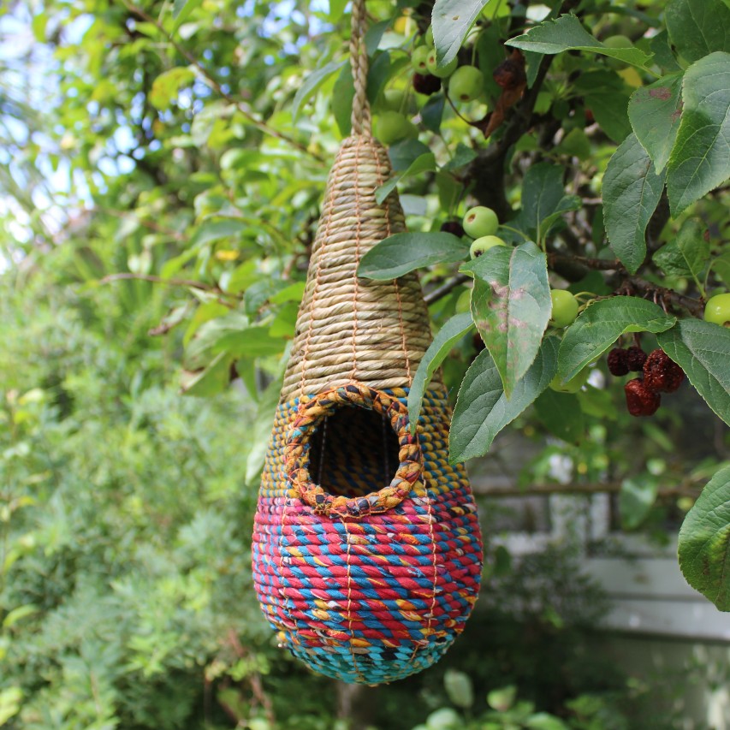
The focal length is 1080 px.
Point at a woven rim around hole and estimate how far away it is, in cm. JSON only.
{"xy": [306, 432], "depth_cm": 50.1}
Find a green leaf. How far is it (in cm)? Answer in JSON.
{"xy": [511, 306], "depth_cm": 40.4}
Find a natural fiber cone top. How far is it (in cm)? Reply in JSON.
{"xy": [351, 300], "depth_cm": 50.8}
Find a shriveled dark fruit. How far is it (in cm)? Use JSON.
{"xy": [661, 372], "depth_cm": 45.5}
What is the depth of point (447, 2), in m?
0.439
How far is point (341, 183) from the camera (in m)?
0.535
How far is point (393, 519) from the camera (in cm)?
46.8
